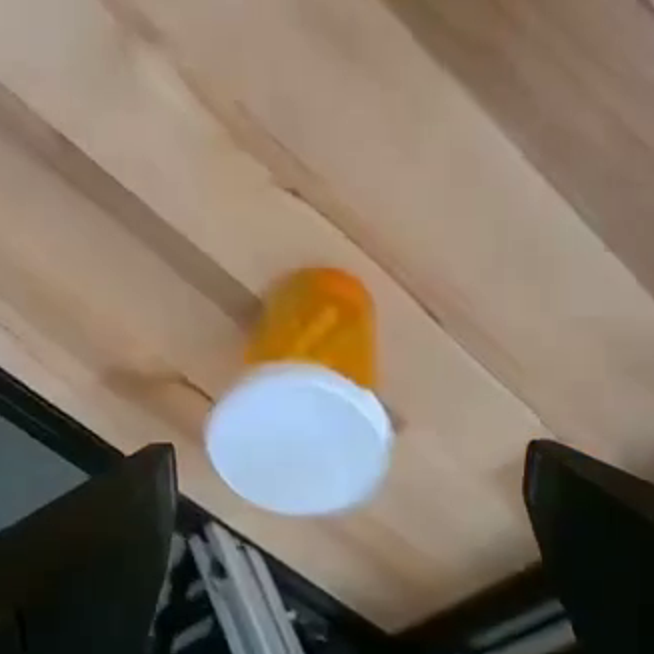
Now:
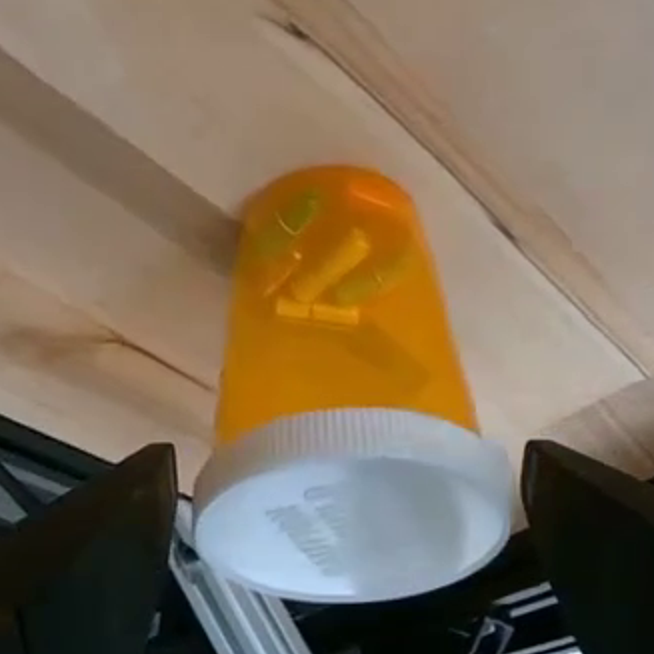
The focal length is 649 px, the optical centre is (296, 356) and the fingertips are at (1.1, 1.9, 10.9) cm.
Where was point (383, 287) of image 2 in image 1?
[342, 342]
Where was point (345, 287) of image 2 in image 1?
[322, 344]
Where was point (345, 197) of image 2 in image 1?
[322, 285]
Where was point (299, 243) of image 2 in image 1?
[296, 314]
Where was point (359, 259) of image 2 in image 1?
[330, 325]
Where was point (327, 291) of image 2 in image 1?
[312, 346]
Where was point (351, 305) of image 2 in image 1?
[324, 355]
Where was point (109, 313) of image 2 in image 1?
[178, 360]
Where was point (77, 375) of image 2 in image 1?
[155, 407]
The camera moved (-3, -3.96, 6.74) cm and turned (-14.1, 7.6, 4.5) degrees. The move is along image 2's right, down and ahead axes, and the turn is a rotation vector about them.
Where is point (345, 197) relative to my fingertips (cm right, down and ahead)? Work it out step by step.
Same point in image 1: (322, 285)
Lens distortion: small
Without the rotation = (322, 285) rotated by (14.1, -7.6, -4.5) degrees = (222, 116)
Parallax in x = 222 - 345 = -123 px
Pixels from centre = 222 - 296 = -74 px
Depth = (focal length * move right - pixels from centre * move ahead) / parallax = (649 * (-3) - (-74) * 6.74) / (-123) = (-1947 - (-498.76)) / (-123) = -1448.24 / (-123) = 11.8 cm
Right of the camera = (x - centre x) * depth / focal length = (345 - 296) * 11.8 / 649 = 0.9 cm
Down from the camera = (y - centre y) * depth / focal length = (197 - 356) * 11.8 / 649 = -2.9 cm
From the fingertips = (right, down, depth) - fingertips = (0.9, -2.9, 11.8) - (1.1, 1.9, 10.9) = (-0.2, -4.8, 0.9) cm
Is that point where the fingertips would close? no
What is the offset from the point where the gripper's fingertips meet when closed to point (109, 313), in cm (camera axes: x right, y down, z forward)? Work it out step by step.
Same point in image 1: (178, 360)
Lens distortion: small
Without the rotation = (178, 360) rotated by (14.1, -7.6, -4.5) degrees = (75, 208)
Parallax in y = 208 - 313 = -105 px
Pixels from centre = 208 - 356 = -148 px
Depth = (focal length * move down - pixels from centre * move ahead) / parallax = (649 * (-3.96) - (-148) * 6.74) / (-105) = (-2570.04 - (-997.52)) / (-105) = -1572.52 / (-105) = 15.0 cm
Right of the camera = (x - centre x) * depth / focal length = (109 - 296) * 15.0 / 649 = -4.3 cm
Down from the camera = (y - centre y) * depth / focal length = (313 - 356) * 15.0 / 649 = -1.0 cm
From the fingertips = (right, down, depth) - fingertips = (-4.3, -1.0, 15.0) - (1.1, 1.9, 10.9) = (-5.4, -2.9, 4.1) cm
Is that point where the fingertips would close? no
